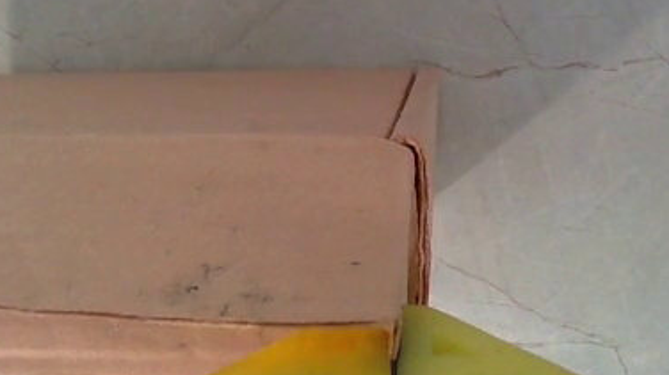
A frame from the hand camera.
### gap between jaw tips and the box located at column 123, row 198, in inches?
1.9 inches

